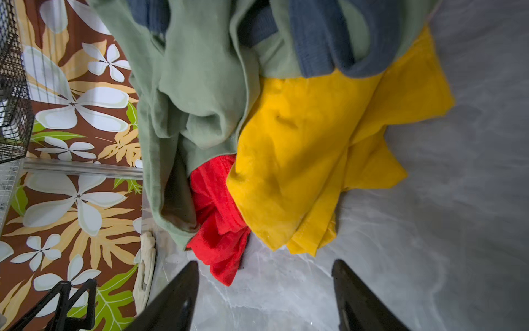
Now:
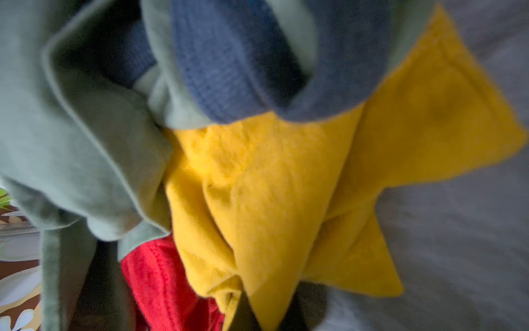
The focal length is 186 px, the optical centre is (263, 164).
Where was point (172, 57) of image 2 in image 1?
[290, 33]
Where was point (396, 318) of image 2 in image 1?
[378, 209]
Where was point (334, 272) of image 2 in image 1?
[345, 179]
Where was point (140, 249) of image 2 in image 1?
[212, 161]
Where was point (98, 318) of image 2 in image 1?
[173, 207]
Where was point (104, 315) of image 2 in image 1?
[177, 207]
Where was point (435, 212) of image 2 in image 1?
[411, 146]
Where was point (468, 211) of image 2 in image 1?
[428, 145]
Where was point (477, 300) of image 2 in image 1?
[423, 191]
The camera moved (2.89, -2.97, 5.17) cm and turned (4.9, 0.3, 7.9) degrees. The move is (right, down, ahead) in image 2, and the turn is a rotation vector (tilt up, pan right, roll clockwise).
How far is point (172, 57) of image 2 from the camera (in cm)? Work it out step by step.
In image 1: (290, 33)
Lens distortion: small, but non-square pixels can throw off triangulation
Estimated depth ~ 4.8 cm
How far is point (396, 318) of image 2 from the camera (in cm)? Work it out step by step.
In image 1: (378, 209)
Lens distortion: small, but non-square pixels can throw off triangulation
Estimated depth ~ 7.5 cm
